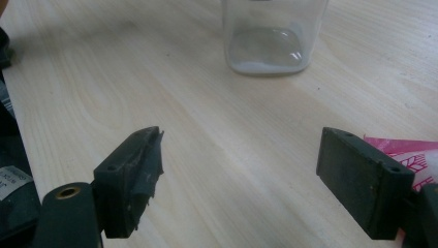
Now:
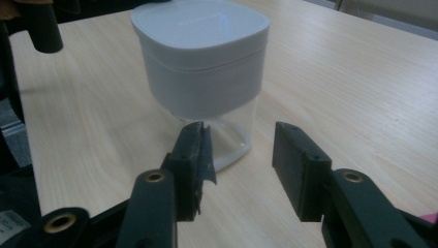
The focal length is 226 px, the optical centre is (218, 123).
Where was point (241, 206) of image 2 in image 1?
[244, 142]
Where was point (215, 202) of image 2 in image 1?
[215, 140]
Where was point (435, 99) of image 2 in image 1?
out of view
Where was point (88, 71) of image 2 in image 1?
[66, 15]
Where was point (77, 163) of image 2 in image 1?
[63, 112]
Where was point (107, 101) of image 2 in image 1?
[90, 45]
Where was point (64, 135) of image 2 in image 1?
[46, 85]
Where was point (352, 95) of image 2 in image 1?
[374, 14]
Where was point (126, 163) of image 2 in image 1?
[115, 108]
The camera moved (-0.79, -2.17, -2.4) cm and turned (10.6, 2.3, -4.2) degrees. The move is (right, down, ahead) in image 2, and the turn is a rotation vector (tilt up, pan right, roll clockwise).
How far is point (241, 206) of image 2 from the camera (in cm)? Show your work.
In image 1: (244, 142)
Lens distortion: small
With the camera's turn undone = (244, 142) rotated by (-10.6, -2.3, 4.2) degrees = (232, 187)
Shift in y = 187 − 206 = -19 px
Pixels from centre = 187 − 123 = 64 px
Depth = (focal length × move down − pixels from centre × move ahead) / shift = (226 × (-2.17) − 64 × (-2.4)) / (-19) = (-490.42 − (-153.6)) / (-19) = -336.82 / (-19) = 17.7 cm
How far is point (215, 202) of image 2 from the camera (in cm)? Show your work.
In image 1: (215, 140)
Lens distortion: small
With the camera's turn undone = (215, 140) rotated by (-10.6, -2.3, 4.2) degrees = (203, 183)
Shift in y = 183 − 202 = -19 px
Pixels from centre = 183 − 123 = 60 px
Depth = (focal length × move down − pixels from centre × move ahead) / shift = (226 × (-2.17) − 60 × (-2.4)) / (-19) = (-490.42 − (-144)) / (-19) = -346.42 / (-19) = 18.2 cm
